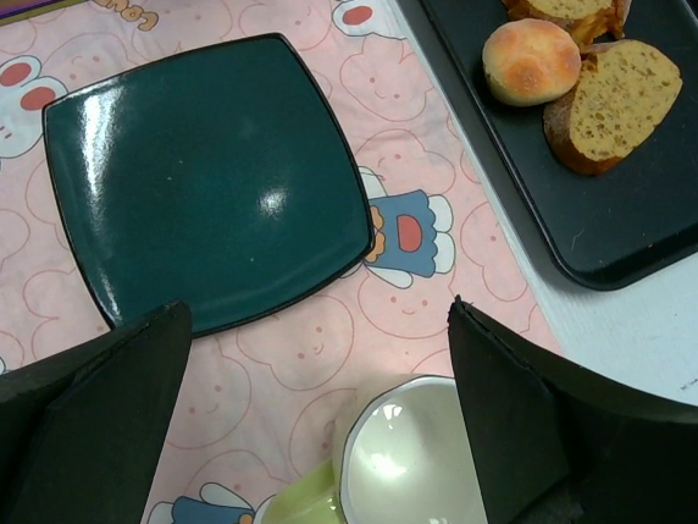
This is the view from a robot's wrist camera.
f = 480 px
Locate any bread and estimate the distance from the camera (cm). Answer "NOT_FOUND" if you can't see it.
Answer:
(x=531, y=61), 32.6 centimetres
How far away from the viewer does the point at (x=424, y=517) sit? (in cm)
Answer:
26.0
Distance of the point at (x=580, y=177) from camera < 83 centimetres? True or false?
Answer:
True.
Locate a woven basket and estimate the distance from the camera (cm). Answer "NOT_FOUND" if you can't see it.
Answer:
NOT_FOUND
